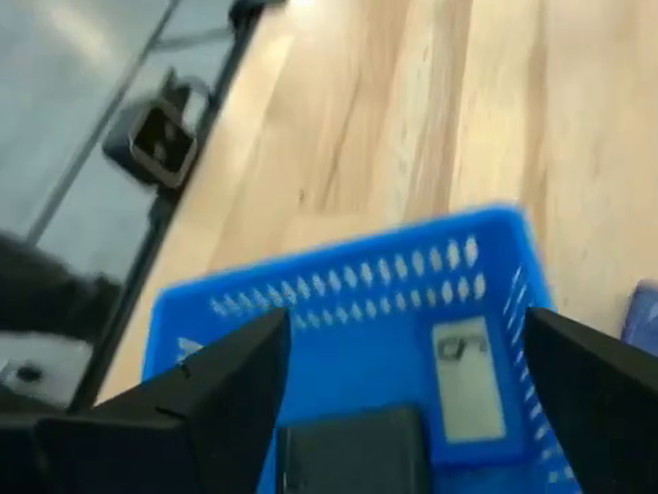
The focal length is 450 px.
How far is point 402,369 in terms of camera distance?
0.633 ft

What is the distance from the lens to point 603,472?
0.237ft

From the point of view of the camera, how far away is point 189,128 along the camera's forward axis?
1.141ft

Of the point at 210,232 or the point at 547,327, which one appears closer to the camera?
the point at 547,327

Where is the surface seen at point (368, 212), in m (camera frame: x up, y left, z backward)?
(0.019, -0.022, -0.247)

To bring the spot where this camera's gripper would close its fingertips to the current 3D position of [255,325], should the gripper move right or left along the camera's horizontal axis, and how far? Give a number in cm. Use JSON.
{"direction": "left", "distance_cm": 3.4}

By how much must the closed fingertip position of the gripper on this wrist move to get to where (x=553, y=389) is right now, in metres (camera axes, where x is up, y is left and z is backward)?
(-0.010, -0.028, 0.020)

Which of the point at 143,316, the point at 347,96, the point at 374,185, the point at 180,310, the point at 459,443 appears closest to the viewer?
the point at 459,443

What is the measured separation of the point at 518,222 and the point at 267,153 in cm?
19.9

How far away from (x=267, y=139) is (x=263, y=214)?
6.5 cm

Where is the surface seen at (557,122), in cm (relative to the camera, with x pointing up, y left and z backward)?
(6.6, -12.1, -22.7)

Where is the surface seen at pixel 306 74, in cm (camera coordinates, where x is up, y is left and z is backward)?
(12.8, 1.6, -33.3)

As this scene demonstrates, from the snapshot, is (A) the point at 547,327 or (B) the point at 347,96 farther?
(B) the point at 347,96

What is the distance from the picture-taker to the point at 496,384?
0.176 m

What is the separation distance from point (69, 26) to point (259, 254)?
300.0 cm

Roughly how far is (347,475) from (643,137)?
0.205m

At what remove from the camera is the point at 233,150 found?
32.2 centimetres

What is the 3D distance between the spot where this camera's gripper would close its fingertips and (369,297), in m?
0.084

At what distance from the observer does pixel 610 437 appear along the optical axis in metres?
0.070

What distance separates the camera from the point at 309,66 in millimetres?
337

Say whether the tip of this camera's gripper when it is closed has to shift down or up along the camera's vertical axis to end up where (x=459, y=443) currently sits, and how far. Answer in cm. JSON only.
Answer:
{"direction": "down", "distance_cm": 5.7}

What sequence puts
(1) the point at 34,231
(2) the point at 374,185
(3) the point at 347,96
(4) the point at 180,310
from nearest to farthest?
(4) the point at 180,310, (2) the point at 374,185, (3) the point at 347,96, (1) the point at 34,231

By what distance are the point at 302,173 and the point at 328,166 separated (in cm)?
1.8

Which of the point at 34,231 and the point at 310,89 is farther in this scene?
the point at 34,231

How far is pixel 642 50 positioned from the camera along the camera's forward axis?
22.9 cm

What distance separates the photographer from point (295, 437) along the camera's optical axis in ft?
0.595

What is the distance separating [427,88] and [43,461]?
0.923ft
